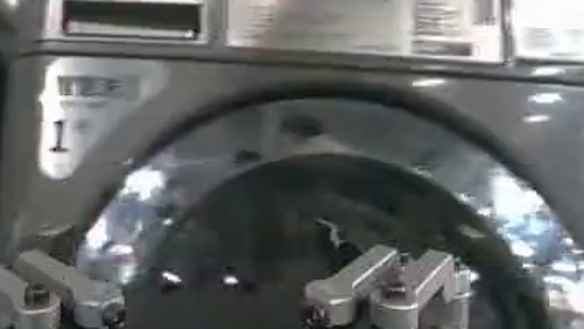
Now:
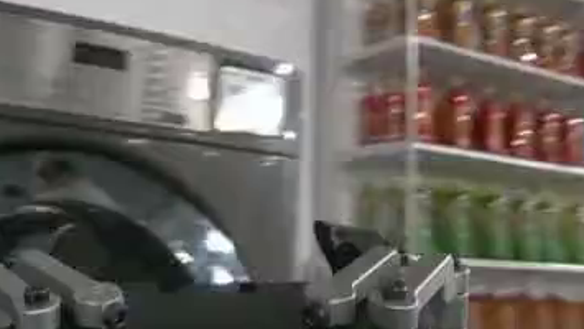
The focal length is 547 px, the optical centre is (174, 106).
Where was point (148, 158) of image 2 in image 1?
[423, 99]
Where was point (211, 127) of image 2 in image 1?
[506, 56]
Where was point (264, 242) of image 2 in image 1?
out of view
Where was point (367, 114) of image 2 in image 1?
out of view
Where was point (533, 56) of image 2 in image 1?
out of view
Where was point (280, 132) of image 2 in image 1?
out of view
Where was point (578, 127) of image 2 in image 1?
out of view
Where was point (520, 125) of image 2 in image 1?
out of view
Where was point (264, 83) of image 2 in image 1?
out of view
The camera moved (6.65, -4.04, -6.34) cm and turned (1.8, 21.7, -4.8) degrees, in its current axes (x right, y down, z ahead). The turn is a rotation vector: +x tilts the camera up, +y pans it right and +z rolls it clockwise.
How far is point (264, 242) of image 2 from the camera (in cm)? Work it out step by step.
In image 1: out of view, so can't triangulate
Depth by eye ≈ 73.7 cm
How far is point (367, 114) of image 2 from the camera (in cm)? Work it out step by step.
In image 1: out of view, so can't triangulate
Depth by eye ≈ 188.6 cm
